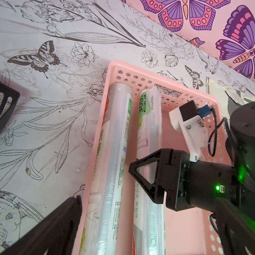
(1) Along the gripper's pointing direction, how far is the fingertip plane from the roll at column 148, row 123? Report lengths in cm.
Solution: 16.7
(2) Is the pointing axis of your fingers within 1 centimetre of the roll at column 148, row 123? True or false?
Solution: False
